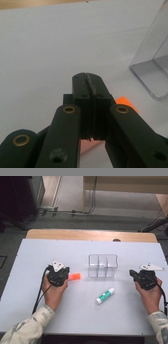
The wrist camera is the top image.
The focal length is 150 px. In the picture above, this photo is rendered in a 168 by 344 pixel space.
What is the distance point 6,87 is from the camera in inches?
6.35

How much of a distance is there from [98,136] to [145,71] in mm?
153

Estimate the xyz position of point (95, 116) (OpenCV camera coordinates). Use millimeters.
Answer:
(6, 18, 83)

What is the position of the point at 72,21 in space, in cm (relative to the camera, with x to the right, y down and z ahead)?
(-2.1, -11.0, 26.5)

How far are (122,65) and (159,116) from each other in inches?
3.10

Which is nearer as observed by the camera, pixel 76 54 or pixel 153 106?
pixel 153 106

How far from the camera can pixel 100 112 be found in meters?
0.083

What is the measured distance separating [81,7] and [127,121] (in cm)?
28.8

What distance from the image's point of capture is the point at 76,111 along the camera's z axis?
2.85 inches

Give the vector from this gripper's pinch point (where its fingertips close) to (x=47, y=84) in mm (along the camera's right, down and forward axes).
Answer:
(-41, -7, 59)

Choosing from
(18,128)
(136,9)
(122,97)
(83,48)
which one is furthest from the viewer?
(136,9)

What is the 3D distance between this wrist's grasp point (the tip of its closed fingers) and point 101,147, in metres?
0.058

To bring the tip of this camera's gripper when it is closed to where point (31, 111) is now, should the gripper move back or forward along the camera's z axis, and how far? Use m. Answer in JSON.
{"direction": "forward", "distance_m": 0.036}

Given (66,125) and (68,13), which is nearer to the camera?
(66,125)

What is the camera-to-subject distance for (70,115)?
6.9cm

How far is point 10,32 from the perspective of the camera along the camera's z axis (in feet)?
0.729

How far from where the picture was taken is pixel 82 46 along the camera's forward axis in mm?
225

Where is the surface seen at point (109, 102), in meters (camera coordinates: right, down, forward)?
(0.013, 0.010, 0.082)

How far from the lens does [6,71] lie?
17.6cm

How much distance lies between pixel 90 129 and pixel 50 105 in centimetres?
8.2

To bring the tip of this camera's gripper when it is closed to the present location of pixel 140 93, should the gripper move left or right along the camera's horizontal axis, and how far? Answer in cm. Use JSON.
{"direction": "right", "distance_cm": 6.7}

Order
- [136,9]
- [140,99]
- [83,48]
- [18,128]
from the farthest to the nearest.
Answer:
[136,9] → [83,48] → [140,99] → [18,128]

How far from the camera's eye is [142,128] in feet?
0.206

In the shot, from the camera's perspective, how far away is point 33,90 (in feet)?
0.544

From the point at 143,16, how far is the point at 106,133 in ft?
0.964

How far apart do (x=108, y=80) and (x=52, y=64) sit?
7.4cm

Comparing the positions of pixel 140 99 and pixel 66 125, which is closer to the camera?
pixel 66 125
